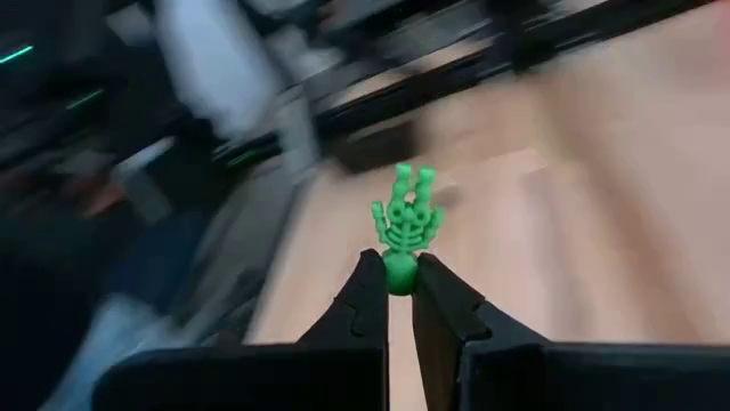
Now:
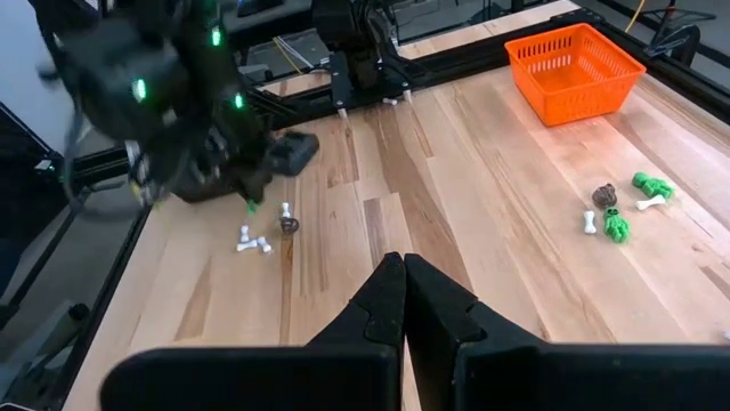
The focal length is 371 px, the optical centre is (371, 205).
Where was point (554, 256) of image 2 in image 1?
out of view
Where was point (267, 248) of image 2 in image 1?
hidden
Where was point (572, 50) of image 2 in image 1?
out of view
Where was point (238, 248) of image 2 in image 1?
hidden
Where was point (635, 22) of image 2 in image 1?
out of view
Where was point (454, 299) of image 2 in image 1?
on the gripper
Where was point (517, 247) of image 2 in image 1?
out of view
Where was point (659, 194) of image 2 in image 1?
out of view
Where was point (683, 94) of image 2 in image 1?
out of view
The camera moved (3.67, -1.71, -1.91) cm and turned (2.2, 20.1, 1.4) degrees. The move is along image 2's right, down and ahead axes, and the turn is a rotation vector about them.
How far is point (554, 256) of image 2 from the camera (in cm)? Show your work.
In image 1: out of view, so can't triangulate
Estimated depth ≈ 33.8 cm
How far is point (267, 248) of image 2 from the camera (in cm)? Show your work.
In image 1: hidden, so can't triangulate
Estimated depth ≈ 42.8 cm
